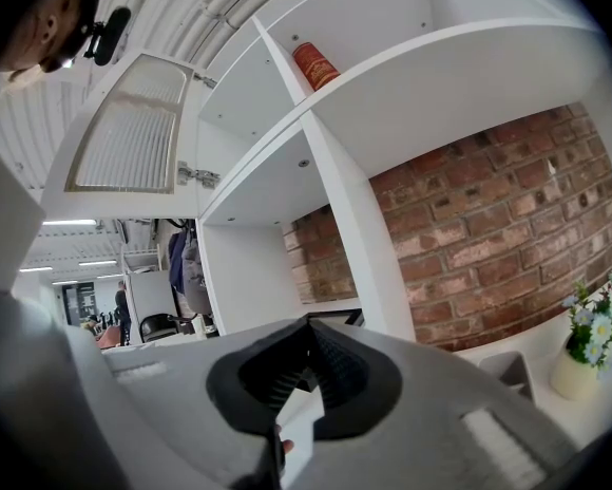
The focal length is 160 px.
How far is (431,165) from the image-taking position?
0.992ft

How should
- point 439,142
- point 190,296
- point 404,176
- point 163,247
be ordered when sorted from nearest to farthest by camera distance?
point 439,142 < point 404,176 < point 190,296 < point 163,247

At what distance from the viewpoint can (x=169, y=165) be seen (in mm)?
255

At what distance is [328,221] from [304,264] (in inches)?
6.57

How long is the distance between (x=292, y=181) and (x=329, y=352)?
0.748 feet

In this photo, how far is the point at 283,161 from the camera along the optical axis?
184mm

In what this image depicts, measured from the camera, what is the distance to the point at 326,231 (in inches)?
18.86

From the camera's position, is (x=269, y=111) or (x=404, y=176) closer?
(x=404, y=176)

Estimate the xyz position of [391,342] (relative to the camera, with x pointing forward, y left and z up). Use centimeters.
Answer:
(6.7, -4.3, -4.9)

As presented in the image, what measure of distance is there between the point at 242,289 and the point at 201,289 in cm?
26.1

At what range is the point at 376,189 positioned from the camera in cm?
38.5

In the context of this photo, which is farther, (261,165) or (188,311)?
(188,311)

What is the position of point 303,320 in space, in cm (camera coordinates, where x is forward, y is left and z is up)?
(10.2, 0.2, -5.1)

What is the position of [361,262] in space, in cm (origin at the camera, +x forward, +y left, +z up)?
(11.5, -4.1, -1.3)

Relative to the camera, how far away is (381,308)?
108mm

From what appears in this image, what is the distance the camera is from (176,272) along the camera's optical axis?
465 millimetres

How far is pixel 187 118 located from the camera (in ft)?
0.985

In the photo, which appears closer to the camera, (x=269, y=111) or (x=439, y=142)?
(x=439, y=142)

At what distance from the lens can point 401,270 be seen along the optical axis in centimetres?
36.5

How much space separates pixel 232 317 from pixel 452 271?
0.490 metres

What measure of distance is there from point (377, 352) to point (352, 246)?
0.243ft

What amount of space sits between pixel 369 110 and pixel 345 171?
0.300 ft

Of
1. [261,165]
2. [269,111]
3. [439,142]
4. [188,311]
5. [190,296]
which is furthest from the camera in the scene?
[188,311]
